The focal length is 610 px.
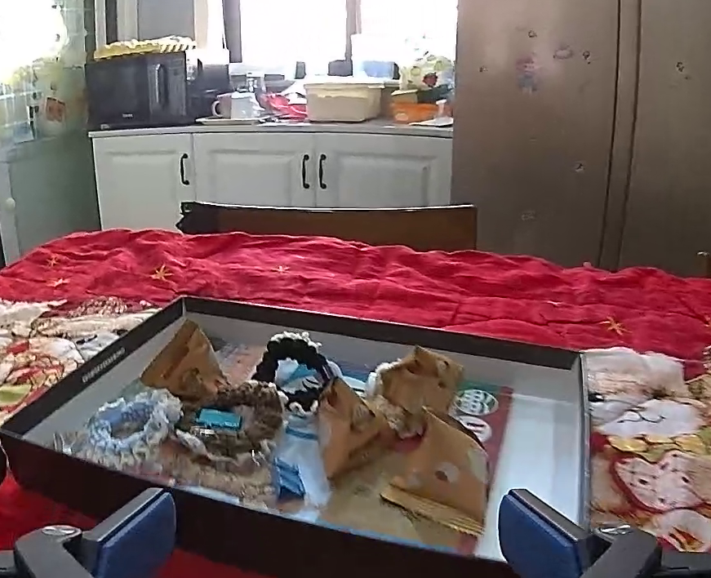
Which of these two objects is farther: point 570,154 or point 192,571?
point 570,154

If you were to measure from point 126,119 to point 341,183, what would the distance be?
0.878 meters

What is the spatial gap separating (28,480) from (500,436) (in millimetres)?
290

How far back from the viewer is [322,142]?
1.919 m

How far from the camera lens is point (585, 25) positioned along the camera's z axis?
50.38 inches

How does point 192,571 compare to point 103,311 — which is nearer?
point 192,571

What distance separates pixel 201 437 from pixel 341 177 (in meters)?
1.659

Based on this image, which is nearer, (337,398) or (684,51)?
(337,398)

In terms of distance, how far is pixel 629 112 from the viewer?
1.320 m

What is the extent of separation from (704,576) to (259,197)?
2019 mm

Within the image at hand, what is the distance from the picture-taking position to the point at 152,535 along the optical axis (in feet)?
0.353

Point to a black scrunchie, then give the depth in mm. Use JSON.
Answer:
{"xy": [295, 362], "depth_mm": 451}

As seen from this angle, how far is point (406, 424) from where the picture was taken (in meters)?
0.363

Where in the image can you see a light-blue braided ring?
(127, 424)

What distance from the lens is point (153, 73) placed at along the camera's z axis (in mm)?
1988

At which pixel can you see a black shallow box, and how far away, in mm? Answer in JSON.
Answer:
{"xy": [82, 399], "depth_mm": 377}

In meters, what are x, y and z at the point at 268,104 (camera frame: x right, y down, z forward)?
(-0.307, -0.666, 2.098)

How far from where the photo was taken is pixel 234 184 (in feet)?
6.677

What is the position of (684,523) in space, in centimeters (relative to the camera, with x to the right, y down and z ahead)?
(18.3, 12.5, 28.2)

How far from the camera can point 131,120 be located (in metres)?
2.098
